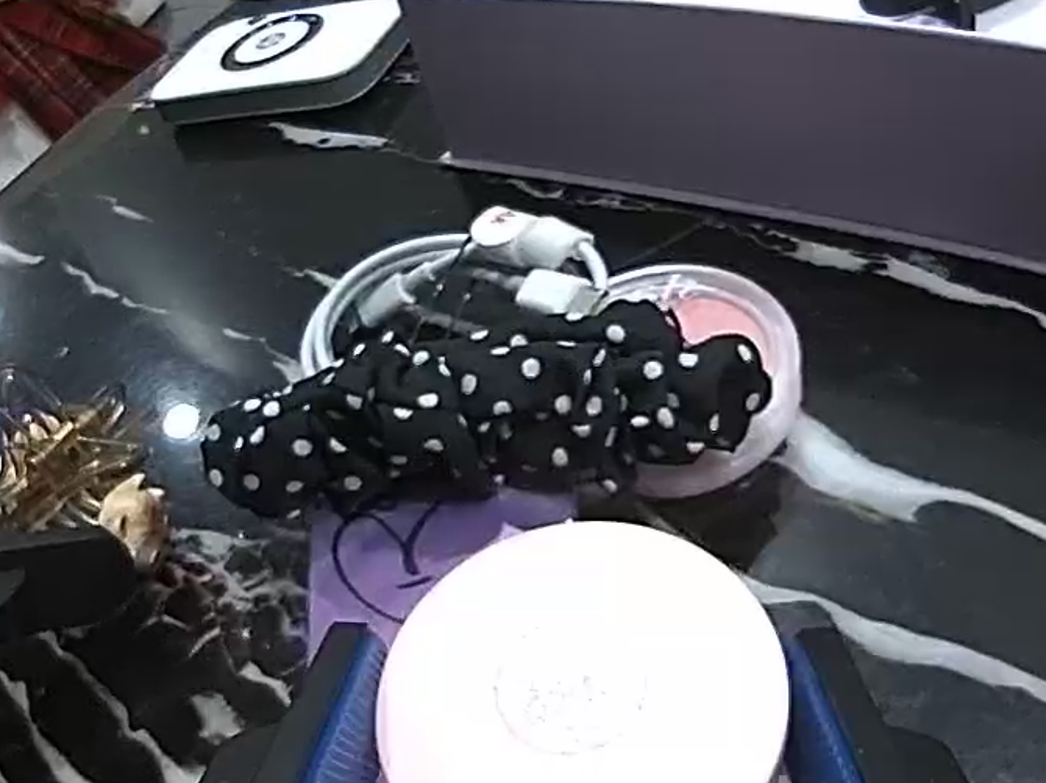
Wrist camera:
- If they were exactly equal in size, which would fill less of the frame: the polka-dot scrunchie at [547, 401] or the round pink compact at [583, 704]?
- The polka-dot scrunchie.
- Someone says the round pink compact at [583, 704] is farther from the camera than the polka-dot scrunchie at [547, 401]. Are they right?
- No.
